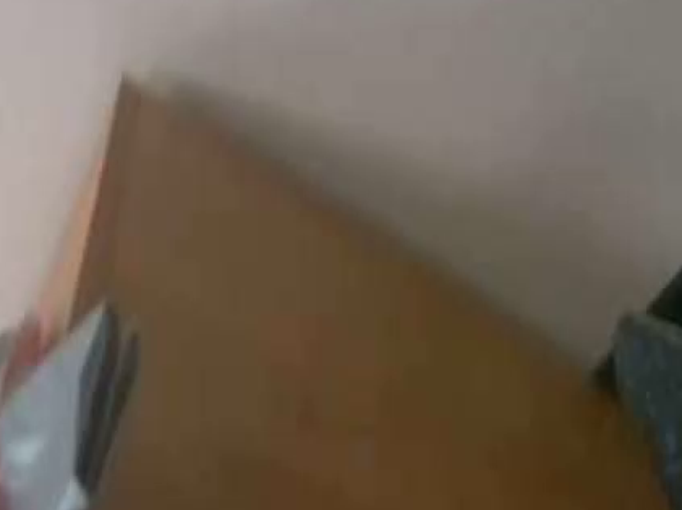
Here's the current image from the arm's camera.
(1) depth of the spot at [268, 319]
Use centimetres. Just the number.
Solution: 42.5
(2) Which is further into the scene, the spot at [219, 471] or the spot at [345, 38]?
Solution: spot at [345, 38]
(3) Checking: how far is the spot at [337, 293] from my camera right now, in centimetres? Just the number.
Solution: 48.2
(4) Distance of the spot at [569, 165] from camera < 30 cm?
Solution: no
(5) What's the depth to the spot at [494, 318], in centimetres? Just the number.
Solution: 59.2
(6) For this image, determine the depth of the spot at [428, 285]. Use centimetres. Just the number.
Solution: 55.9
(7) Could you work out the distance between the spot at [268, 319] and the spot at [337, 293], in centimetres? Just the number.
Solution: 6.9
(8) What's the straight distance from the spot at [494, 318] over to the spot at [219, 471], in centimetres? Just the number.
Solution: 30.1
